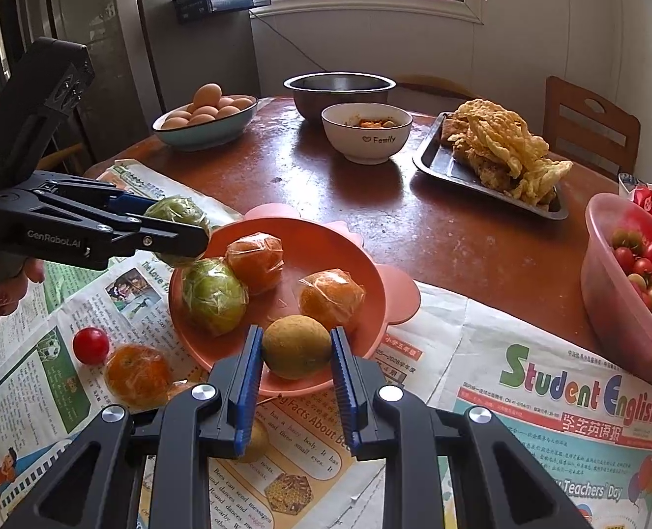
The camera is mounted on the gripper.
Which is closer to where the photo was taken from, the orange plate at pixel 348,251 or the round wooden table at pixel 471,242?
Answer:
the orange plate
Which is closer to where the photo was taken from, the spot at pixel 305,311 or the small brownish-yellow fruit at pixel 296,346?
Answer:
the small brownish-yellow fruit at pixel 296,346
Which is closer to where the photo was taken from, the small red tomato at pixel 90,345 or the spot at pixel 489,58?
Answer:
the small red tomato at pixel 90,345
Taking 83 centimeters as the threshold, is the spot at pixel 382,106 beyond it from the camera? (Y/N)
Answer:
N
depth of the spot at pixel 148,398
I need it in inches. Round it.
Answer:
approx. 5 inches
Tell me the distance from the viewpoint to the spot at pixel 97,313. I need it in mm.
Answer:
approx. 202 millimeters
